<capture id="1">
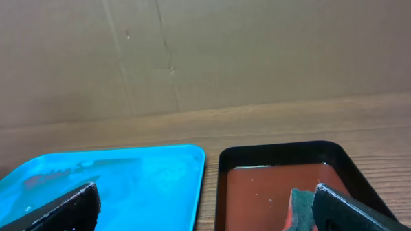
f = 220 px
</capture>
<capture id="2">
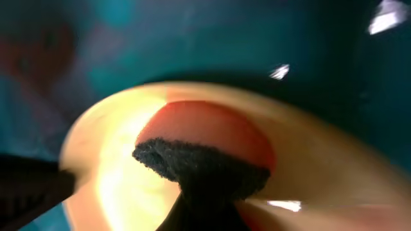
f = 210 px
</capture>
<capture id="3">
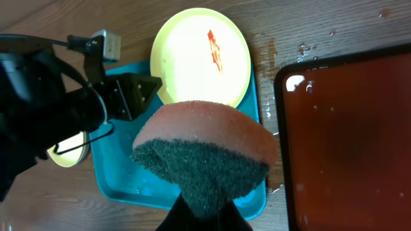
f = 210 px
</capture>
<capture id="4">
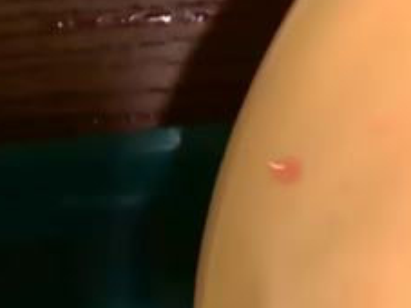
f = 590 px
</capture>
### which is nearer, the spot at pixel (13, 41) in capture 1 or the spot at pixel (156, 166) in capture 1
The nearer one is the spot at pixel (156, 166) in capture 1.

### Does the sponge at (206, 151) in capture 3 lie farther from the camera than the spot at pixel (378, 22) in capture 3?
no

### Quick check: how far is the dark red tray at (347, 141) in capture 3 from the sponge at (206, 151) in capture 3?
Roughly 303 mm.

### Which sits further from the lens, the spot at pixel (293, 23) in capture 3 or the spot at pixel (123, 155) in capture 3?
That would be the spot at pixel (123, 155) in capture 3.

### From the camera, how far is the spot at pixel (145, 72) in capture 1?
628 mm or so.

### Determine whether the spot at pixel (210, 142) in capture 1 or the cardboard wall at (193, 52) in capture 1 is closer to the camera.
It's the spot at pixel (210, 142) in capture 1.

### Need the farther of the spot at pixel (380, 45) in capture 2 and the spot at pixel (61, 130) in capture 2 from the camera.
The spot at pixel (61, 130) in capture 2 is more distant.

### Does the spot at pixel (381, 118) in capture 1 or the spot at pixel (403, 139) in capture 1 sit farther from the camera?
That would be the spot at pixel (381, 118) in capture 1.

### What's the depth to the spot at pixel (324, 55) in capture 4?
Close to 96 mm.

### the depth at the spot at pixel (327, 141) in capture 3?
Estimated at 300 mm.

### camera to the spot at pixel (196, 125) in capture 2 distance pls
Approximately 70 mm.

